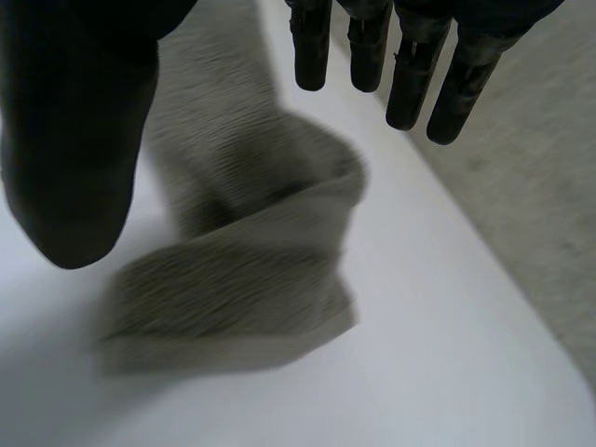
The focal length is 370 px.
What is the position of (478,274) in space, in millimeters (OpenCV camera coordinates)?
(288, 84, 572)

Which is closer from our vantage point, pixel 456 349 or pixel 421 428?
pixel 421 428

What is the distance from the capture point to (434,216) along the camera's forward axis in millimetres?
600

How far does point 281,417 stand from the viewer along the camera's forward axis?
22.7 centimetres

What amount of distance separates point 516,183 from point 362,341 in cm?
50.5

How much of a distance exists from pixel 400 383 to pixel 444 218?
38.3 cm

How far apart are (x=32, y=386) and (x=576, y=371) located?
2.597 feet

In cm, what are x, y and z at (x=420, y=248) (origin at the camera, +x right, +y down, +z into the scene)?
(17.0, 3.7, 49.5)

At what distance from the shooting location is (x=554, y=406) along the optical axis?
1.602 feet

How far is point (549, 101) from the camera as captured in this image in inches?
23.38

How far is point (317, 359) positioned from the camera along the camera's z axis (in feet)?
0.879

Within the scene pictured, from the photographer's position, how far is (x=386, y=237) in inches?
18.08

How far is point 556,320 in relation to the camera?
0.650 meters

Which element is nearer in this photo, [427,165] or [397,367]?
[397,367]

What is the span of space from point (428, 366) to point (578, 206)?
0.453 meters

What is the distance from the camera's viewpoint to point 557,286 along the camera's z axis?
0.639 meters

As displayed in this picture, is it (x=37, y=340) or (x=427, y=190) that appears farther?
(x=427, y=190)

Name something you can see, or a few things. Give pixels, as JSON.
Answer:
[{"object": "towel", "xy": [242, 270]}]
